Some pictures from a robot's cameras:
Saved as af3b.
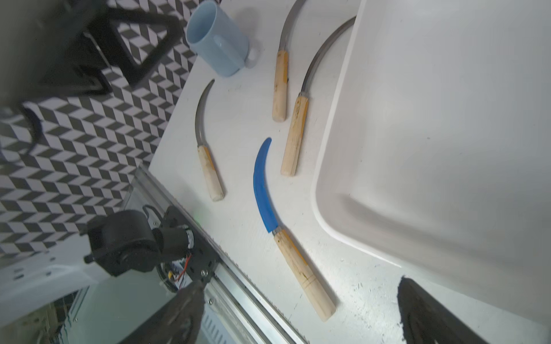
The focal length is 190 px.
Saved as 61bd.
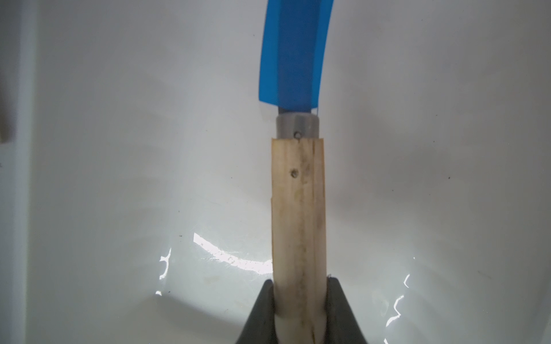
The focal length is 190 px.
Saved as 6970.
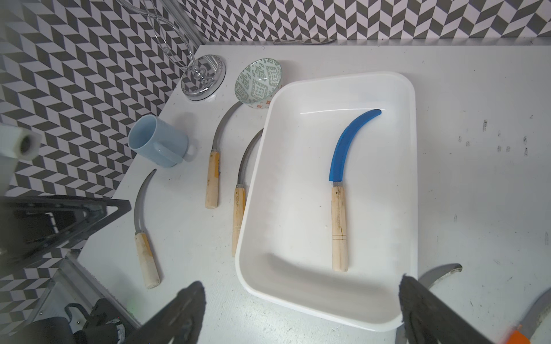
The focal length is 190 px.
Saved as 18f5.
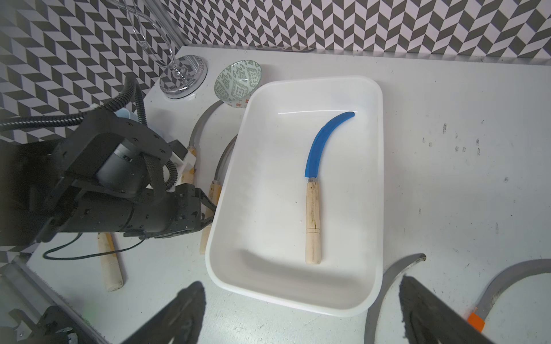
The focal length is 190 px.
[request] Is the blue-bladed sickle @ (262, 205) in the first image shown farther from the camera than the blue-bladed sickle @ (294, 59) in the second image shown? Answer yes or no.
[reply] Yes.
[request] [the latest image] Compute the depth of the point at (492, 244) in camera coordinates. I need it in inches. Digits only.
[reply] 10.7
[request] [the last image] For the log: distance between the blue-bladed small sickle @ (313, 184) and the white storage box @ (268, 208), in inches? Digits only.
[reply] 3.6
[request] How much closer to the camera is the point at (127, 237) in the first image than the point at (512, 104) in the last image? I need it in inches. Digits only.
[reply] 2.4
